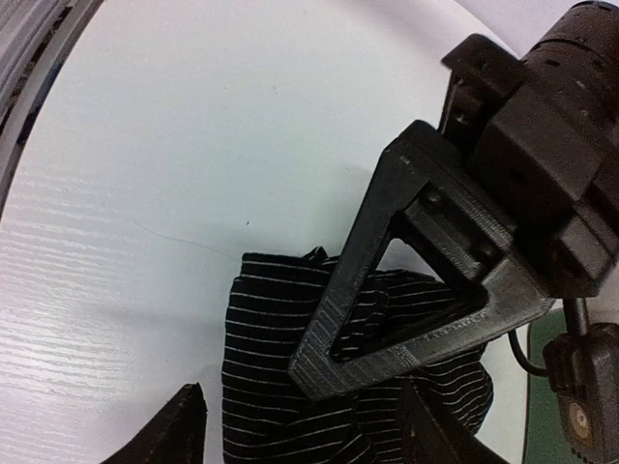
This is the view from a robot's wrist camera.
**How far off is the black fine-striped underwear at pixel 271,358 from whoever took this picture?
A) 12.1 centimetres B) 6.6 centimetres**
A)

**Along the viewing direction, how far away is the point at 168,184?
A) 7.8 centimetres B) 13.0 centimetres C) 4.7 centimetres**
B)

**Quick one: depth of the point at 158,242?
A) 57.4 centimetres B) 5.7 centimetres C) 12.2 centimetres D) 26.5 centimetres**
C)

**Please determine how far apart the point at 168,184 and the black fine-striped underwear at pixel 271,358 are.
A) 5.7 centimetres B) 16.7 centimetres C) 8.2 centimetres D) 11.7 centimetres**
C)

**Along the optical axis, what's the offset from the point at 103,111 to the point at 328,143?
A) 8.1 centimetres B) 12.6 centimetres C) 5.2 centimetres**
C)

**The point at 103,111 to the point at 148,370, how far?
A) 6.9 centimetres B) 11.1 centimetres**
B)

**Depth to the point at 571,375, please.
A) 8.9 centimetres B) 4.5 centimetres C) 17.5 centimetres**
A)

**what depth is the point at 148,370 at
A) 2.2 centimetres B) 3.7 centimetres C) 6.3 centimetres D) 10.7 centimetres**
D)

